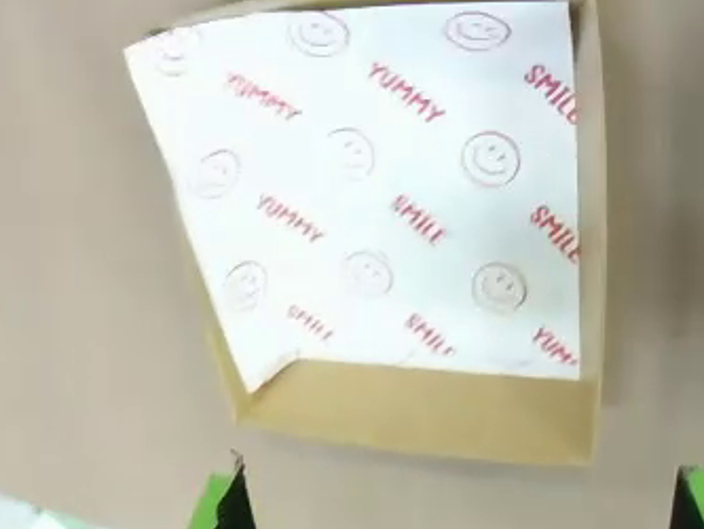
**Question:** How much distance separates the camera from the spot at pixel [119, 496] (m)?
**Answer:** Approx. 0.375 metres.

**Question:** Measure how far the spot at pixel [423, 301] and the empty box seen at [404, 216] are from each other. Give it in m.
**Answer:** Approx. 0.030 metres.

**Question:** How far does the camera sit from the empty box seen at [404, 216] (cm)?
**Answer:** Approx. 23.9 centimetres.

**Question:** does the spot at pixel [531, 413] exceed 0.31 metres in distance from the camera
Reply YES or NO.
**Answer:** NO.

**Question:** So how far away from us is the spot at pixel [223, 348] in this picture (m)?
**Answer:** Approx. 0.259 metres.

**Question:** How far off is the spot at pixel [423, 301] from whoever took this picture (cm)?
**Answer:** Approx. 25.1 centimetres.

